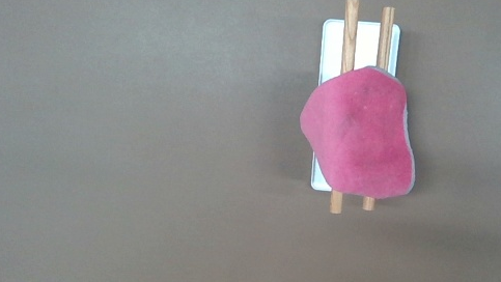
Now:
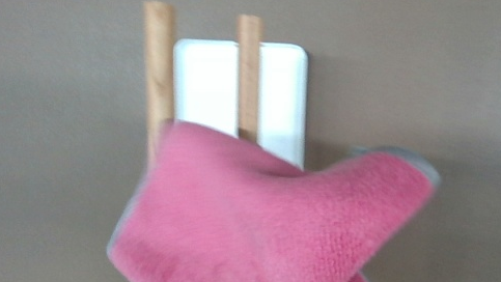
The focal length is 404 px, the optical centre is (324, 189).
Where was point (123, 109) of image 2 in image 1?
[287, 60]
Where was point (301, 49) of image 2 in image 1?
[398, 27]
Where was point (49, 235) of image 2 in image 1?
[233, 137]
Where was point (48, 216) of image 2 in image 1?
[234, 125]
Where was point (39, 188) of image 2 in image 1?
[231, 107]
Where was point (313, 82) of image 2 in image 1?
[402, 47]
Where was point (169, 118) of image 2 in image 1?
[353, 55]
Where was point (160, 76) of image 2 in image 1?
[352, 35]
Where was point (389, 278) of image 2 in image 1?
[440, 171]
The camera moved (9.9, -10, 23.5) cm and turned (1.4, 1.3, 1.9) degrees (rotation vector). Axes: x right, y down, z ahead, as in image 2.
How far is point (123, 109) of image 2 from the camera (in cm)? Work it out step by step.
In image 1: (287, 60)
Lens distortion: small
With the camera's turn undone = (287, 60) rotated by (-1.4, -1.3, -1.9) degrees = (274, 72)
Shift in x = 274 - 123 = 151 px
Pixels from centre = 274 - 324 = -50 px
Depth = (focal length · move right - pixels from centre · move ahead) / shift = (404 · 9.9 - (-50) · 23.5) / 151 = (3999.6 - (-1175)) / 151 = 5174.6 / 151 = 34.3 cm
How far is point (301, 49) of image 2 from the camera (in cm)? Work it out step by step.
In image 1: (398, 27)
Lens distortion: small
With the camera's turn undone = (398, 27) rotated by (-1.4, -1.3, -1.9) degrees = (383, 37)
Shift in x = 383 - 301 = 82 px
Pixels from centre = 383 - 324 = 59 px
Depth = (focal length · move right - pixels from centre · move ahead) / shift = (404 · 9.9 - 59 · 23.5) / 82 = (3999.6 - 1386.5) / 82 = 2613.1 / 82 = 31.9 cm
